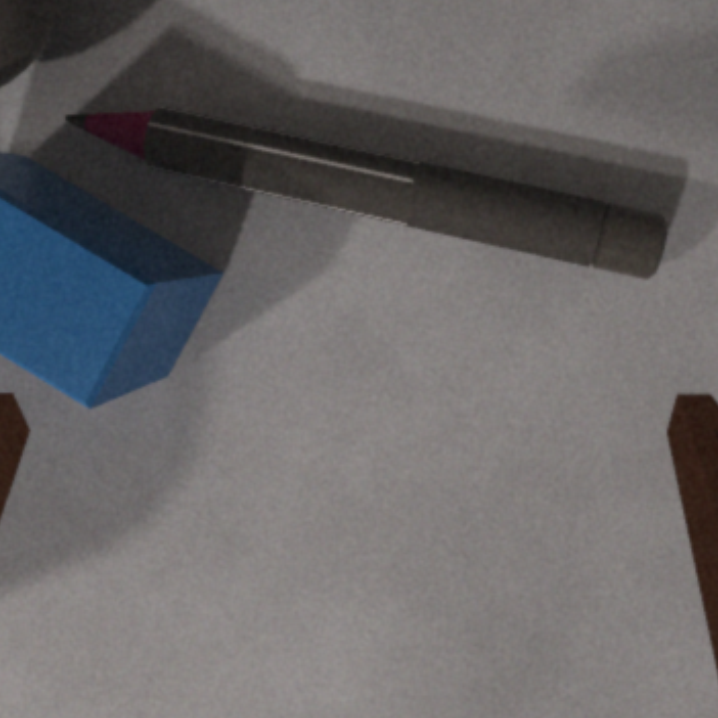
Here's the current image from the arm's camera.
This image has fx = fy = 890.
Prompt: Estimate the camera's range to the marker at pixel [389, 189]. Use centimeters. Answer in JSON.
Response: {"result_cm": 16.2}

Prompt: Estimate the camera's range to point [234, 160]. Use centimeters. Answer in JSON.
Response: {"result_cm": 16.7}

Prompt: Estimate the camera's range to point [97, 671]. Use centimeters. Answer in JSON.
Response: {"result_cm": 20.1}

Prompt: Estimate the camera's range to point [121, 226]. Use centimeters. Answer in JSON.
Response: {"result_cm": 17.3}

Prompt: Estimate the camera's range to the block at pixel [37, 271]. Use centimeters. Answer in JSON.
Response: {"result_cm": 15.1}

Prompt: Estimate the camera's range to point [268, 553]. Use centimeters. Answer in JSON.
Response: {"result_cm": 19.0}

